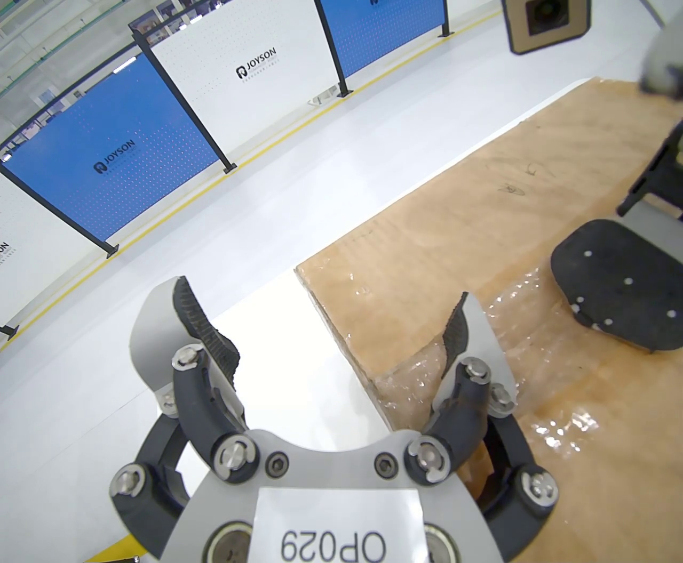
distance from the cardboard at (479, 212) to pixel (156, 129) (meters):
2.84
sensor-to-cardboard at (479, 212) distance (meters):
0.16
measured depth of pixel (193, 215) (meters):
2.24
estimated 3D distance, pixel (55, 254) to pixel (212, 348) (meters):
3.38
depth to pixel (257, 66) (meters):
2.16
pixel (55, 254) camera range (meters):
2.25
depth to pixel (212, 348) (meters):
0.09
